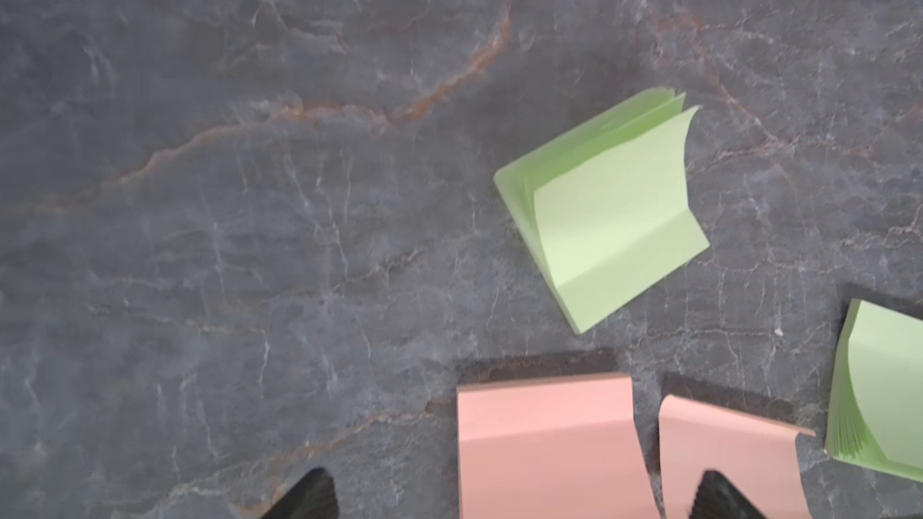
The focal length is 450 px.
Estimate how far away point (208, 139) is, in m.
0.178
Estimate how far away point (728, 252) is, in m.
0.223
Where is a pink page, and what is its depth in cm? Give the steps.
Position in the image: (559, 515)
Edge pixels: (460, 514), (647, 477)
Span in pixels = sqrt((647 - 460)^2 + (514 - 477)^2) = 191 px
Real span: about 7.4 cm
Depth = focal length * real span / span in pixels = 450 * 7.4 / 191 = 17.4 cm
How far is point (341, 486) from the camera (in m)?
0.175
